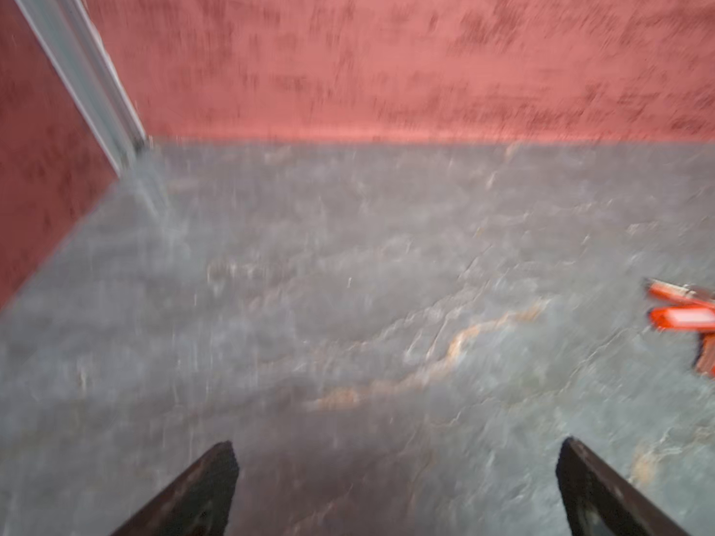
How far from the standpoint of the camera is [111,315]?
0.795ft

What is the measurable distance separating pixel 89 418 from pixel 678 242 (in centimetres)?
45.2

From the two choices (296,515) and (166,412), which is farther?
(166,412)

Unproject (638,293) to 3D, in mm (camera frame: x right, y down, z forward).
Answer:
(218, 18, 229)

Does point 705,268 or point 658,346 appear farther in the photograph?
point 705,268

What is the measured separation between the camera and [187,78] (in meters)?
0.403

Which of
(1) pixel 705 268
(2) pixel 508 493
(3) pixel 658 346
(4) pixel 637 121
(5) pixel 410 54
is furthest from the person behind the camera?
(4) pixel 637 121

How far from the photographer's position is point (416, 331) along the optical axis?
8.63 inches

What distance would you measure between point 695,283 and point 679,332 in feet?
0.199

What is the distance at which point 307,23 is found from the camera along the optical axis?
1.176ft

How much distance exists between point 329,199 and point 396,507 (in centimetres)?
24.4

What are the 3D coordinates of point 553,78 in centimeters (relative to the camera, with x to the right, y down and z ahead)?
(23.8, -21.5, 37.3)

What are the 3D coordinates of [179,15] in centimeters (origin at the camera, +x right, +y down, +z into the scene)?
(-18.0, -24.3, 36.3)

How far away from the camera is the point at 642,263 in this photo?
24.9 cm

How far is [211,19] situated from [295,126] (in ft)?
0.411

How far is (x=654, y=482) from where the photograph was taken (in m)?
0.149

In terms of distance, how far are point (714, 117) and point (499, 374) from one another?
509 millimetres

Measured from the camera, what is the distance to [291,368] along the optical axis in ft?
0.679

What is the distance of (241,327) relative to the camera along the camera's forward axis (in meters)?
0.229

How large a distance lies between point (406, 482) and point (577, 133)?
0.463m

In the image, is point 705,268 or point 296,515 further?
point 705,268

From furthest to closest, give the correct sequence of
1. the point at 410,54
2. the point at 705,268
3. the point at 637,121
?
1. the point at 637,121
2. the point at 410,54
3. the point at 705,268

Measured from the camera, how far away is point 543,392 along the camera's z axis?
185mm
